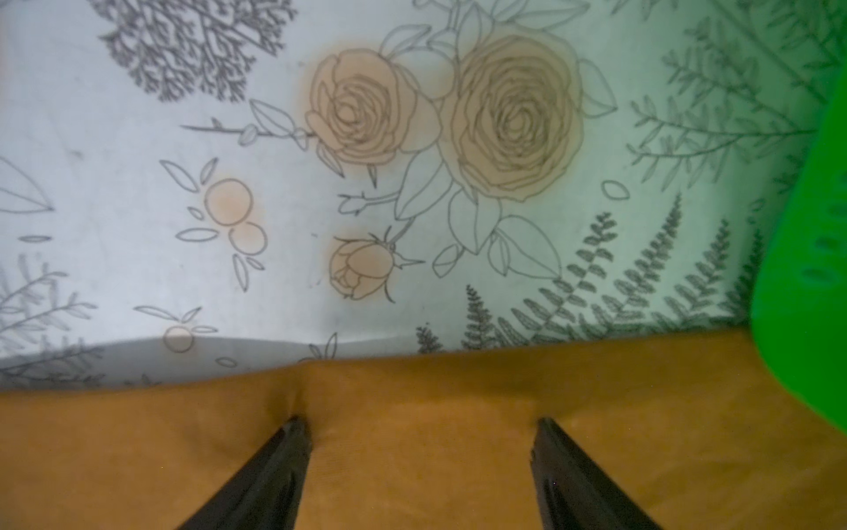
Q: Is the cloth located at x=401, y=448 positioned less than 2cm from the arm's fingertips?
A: yes
